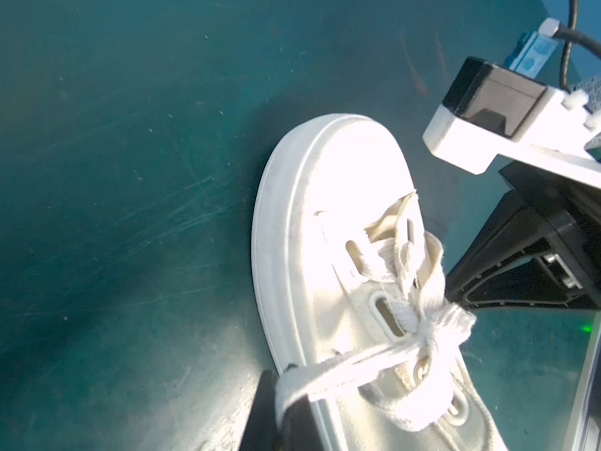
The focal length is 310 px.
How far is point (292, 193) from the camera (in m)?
0.160
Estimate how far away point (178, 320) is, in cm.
15.0
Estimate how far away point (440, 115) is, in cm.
16.4
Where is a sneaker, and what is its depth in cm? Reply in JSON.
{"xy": [356, 312], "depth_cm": 17.3}
